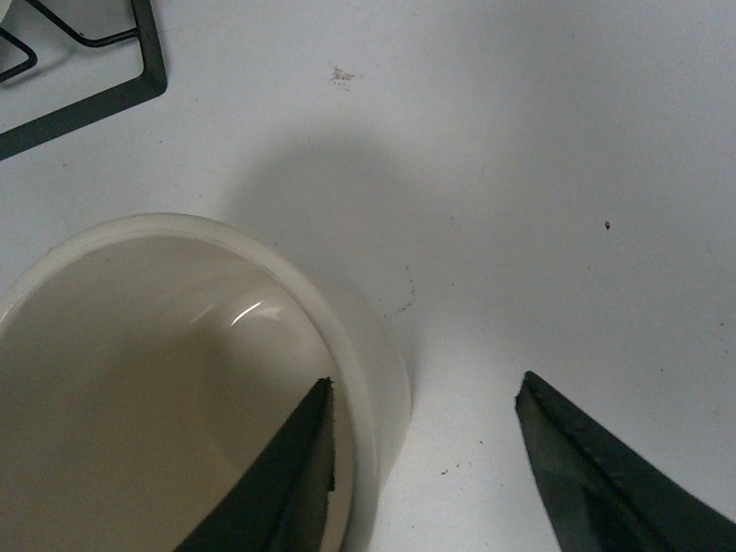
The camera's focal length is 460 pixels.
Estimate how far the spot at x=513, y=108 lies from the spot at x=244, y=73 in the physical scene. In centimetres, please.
about 11.2 centimetres
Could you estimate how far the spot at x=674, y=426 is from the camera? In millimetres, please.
about 148 millimetres
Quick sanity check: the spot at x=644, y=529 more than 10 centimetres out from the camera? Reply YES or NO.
NO
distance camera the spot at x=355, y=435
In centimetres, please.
about 8.4 centimetres
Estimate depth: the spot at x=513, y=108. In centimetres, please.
about 16.9 centimetres
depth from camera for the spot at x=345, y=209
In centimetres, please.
about 17.7 centimetres
